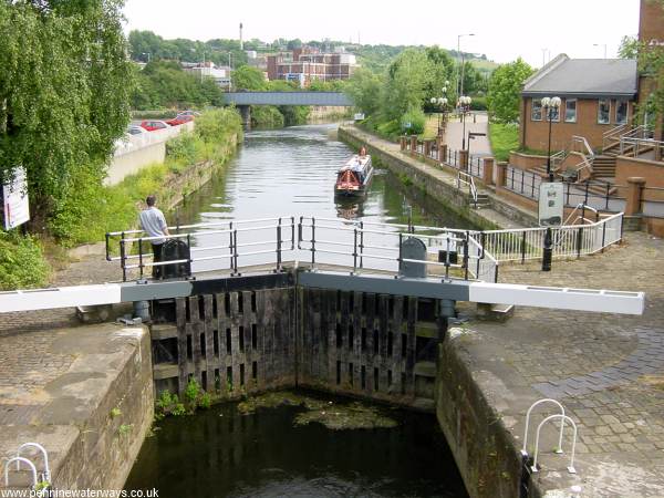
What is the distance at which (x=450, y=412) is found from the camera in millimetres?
12805

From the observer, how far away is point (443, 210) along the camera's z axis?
35.8m

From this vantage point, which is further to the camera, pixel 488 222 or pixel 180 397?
pixel 488 222

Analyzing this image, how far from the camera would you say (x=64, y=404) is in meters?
10.2

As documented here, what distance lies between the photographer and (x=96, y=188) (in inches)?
868

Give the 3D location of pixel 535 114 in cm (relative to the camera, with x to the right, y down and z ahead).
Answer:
(1094, -724, 4172)

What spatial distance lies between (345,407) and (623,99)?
27.4 meters

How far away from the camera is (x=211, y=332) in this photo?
14.6 metres

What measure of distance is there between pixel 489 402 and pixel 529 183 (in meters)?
23.3

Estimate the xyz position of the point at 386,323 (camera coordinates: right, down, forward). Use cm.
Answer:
(105, 143, 1479)

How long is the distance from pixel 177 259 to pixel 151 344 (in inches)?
63.6

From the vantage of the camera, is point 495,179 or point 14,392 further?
point 495,179

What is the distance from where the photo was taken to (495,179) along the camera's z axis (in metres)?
35.2

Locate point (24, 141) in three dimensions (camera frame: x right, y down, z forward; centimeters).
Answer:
(-618, -217, 1559)

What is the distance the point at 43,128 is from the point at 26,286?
3182 mm

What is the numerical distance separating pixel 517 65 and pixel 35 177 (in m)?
43.9

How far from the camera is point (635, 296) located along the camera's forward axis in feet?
41.4

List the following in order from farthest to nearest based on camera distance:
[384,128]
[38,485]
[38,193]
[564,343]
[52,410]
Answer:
[384,128] → [38,193] → [564,343] → [52,410] → [38,485]

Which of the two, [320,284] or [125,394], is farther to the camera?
[320,284]

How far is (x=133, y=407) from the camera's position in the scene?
40.2 ft

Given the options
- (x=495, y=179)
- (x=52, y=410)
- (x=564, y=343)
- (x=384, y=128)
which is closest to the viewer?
(x=52, y=410)

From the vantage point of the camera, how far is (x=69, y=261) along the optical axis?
60.1 ft

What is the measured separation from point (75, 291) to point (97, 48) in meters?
8.01
